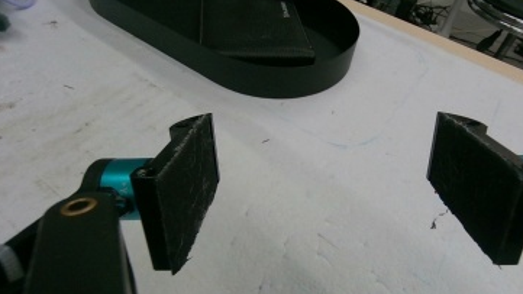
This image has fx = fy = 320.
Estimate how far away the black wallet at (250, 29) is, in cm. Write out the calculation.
Physical span ≈ 9.5 cm
Edge pixels: (201, 26), (306, 34)
Apparent span = sqrt((306 - 201)^2 + (34 - 26)^2) = 105 px
Distance = focal length * physical span / apparent span = 320 * 9.5 / 105 = 29.0 cm
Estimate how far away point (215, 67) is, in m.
0.242
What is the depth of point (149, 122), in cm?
21.7
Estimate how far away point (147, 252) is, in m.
0.159
